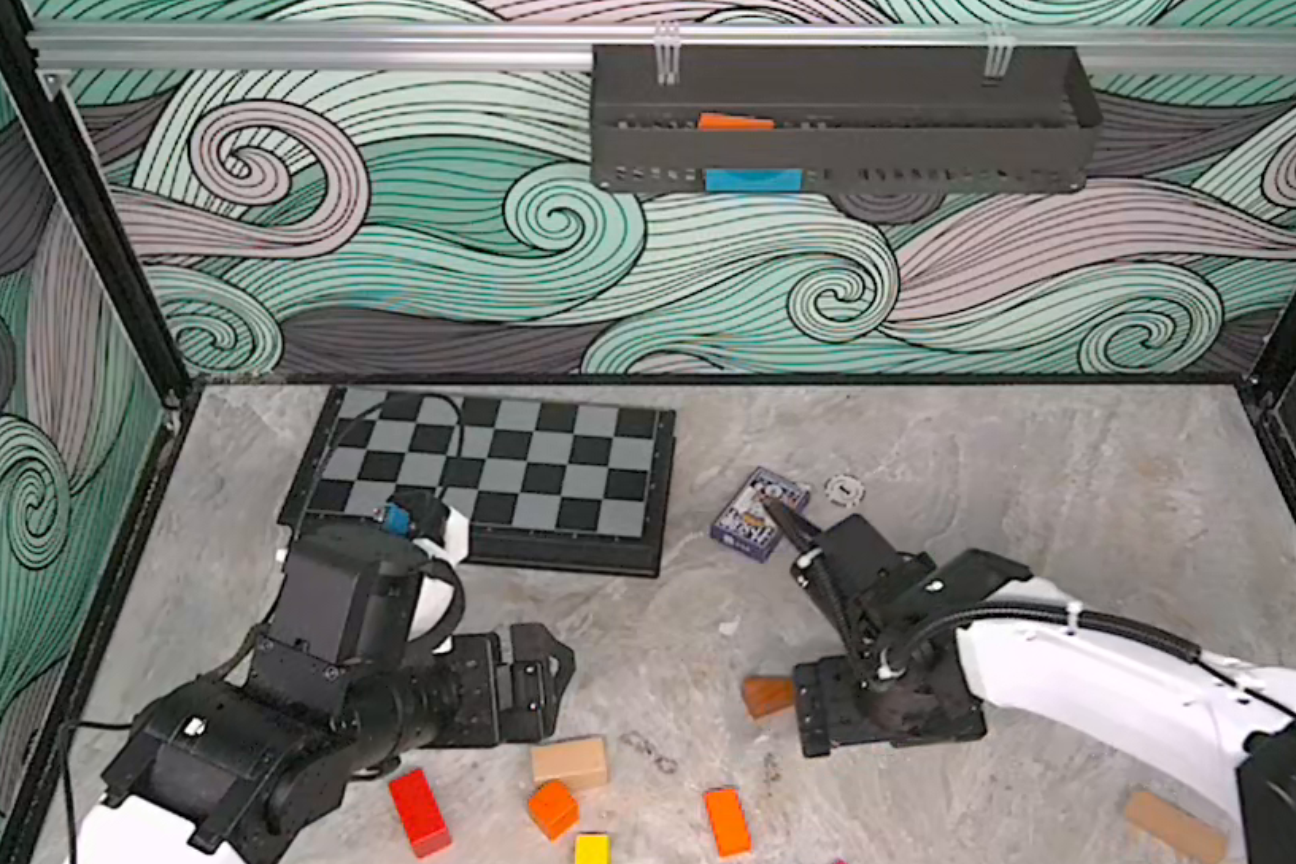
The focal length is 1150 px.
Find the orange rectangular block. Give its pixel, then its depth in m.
(725, 810), 0.924 m
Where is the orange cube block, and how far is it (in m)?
(553, 807), 0.910 m
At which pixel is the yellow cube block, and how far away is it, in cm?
(593, 856), 87.9 cm
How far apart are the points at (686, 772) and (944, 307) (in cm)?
56.7
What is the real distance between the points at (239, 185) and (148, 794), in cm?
76.2
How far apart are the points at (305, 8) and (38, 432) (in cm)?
44.2
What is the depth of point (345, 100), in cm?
103.2
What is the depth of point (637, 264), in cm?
116.9
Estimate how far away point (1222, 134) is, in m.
1.053
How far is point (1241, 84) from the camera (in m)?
1.016
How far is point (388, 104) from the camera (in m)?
1.032
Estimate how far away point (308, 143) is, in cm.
107.4
